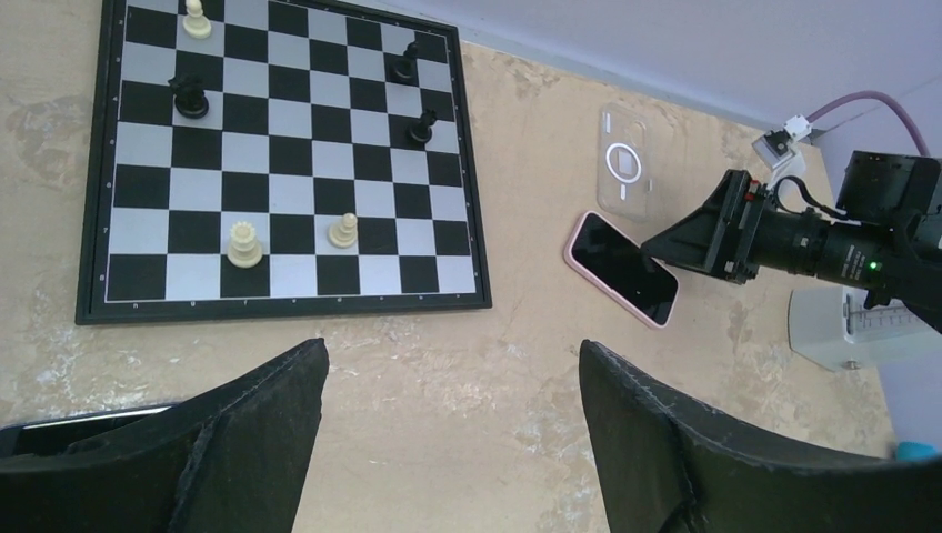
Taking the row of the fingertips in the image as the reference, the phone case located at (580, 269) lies above it.
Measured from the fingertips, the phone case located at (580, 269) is 0.392 m away.
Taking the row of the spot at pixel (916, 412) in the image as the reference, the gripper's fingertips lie above it.
